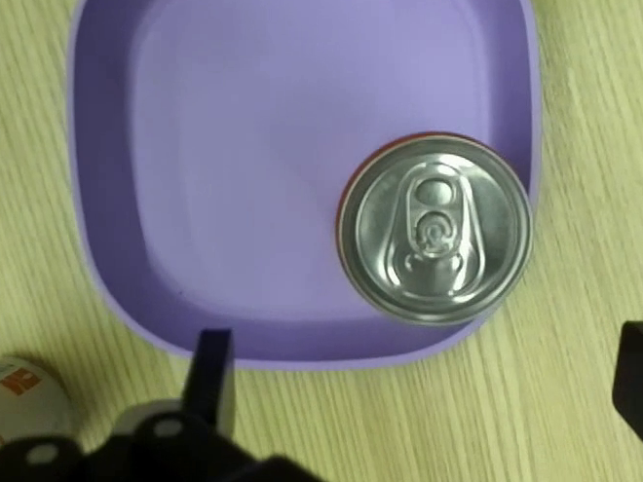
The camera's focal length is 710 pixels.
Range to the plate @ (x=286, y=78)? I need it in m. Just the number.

0.310

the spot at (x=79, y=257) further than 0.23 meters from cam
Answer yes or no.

yes

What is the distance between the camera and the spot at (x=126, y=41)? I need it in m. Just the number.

0.305

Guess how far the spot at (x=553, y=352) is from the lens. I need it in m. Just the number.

0.313

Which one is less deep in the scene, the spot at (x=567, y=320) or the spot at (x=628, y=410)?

spot at (x=628, y=410)

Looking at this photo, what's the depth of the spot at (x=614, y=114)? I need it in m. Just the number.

0.303

